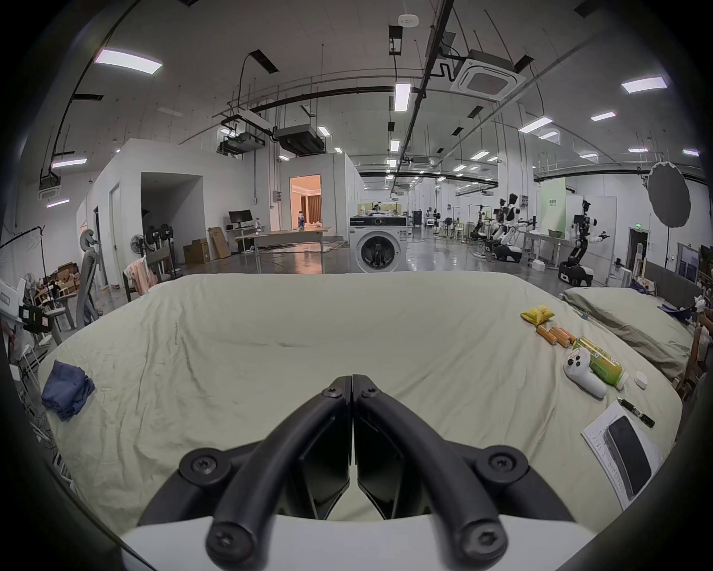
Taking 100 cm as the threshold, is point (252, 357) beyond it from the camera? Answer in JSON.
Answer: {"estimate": false}
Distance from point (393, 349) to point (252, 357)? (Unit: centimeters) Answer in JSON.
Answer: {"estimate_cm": 30.6}
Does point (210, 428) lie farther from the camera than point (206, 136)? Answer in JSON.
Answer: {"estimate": false}
